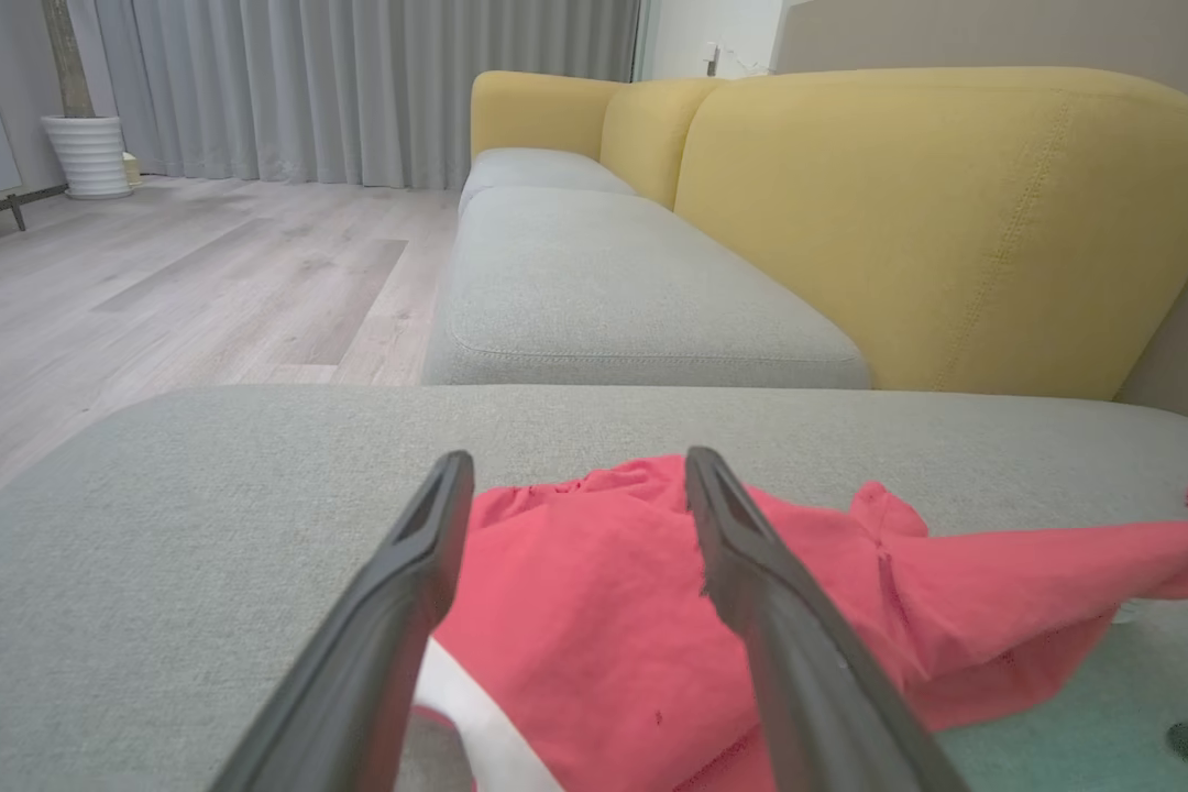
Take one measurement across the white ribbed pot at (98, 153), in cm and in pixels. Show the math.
Actual span ≈ 28.6 cm
Opposite edges: (59, 160), (123, 149)
Apparent span = sqrt((123 - 59)^2 + (160 - 149)^2) = 65 px
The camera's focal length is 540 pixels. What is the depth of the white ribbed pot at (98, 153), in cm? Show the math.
Depth = focal length * actual span / apparent span = 540 * 28.6 / 65 = 237.6 cm
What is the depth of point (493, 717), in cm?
14.1
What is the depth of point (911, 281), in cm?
67.3
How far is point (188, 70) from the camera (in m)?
2.98
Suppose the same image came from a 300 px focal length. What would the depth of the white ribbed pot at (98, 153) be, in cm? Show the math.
Depth = focal length * actual span / apparent span = 300 * 28.6 / 65 = 132.0 cm
